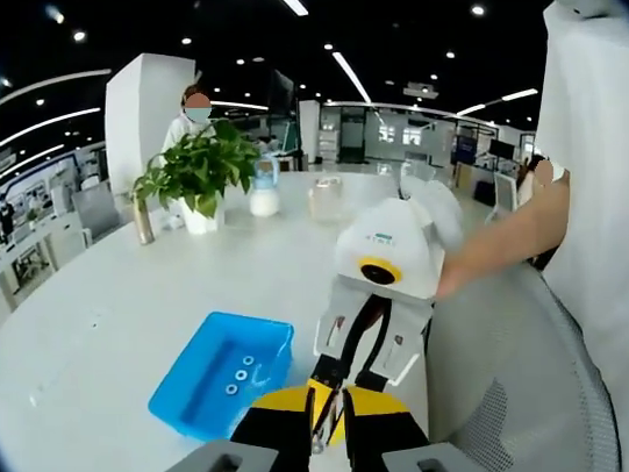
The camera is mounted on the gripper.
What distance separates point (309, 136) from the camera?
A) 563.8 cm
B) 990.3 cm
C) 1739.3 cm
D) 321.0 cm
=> A
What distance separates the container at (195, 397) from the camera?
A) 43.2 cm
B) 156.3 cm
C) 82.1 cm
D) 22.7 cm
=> D
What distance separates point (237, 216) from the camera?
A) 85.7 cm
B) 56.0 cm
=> A
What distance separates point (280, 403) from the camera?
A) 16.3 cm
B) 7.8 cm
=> B
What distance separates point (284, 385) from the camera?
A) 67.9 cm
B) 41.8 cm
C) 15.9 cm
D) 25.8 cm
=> D
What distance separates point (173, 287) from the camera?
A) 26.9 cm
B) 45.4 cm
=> B
